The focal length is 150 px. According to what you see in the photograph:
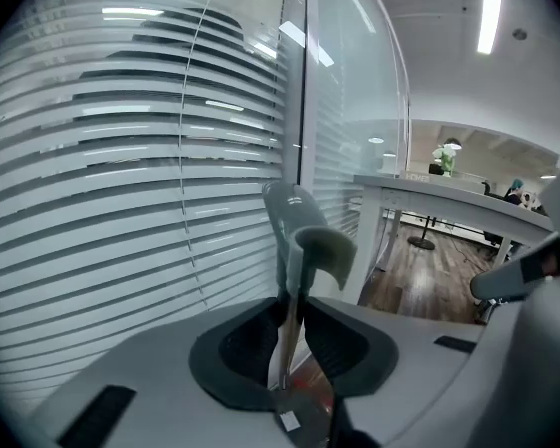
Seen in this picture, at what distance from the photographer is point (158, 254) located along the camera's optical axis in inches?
5.46

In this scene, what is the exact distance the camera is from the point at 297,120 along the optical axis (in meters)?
0.199

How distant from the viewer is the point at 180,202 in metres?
0.146

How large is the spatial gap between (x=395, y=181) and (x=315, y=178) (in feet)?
0.582

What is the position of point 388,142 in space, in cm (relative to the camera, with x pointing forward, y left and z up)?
(62.9, -57.0, 44.0)

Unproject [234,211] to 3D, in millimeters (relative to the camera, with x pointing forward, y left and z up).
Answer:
(191, 59, 16)

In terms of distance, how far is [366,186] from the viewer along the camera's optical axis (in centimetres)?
33.3

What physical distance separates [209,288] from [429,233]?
117.59 inches

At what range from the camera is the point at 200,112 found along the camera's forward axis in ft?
0.434

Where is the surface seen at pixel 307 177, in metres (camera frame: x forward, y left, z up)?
(0.221, -0.041, 0.071)

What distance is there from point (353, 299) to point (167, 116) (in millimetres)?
570

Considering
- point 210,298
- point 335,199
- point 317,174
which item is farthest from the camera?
point 335,199

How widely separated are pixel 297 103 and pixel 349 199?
0.967 ft

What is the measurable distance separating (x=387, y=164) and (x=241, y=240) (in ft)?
2.804

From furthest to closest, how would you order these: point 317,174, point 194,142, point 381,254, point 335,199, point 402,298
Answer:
1. point 381,254
2. point 402,298
3. point 335,199
4. point 317,174
5. point 194,142

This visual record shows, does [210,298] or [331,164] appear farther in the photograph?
[331,164]

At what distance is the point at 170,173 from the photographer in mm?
131

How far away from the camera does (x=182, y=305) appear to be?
0.538 ft

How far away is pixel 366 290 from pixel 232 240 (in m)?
1.049

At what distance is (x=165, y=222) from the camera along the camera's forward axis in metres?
0.138

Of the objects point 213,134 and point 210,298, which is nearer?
point 213,134

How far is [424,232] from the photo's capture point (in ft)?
4.872
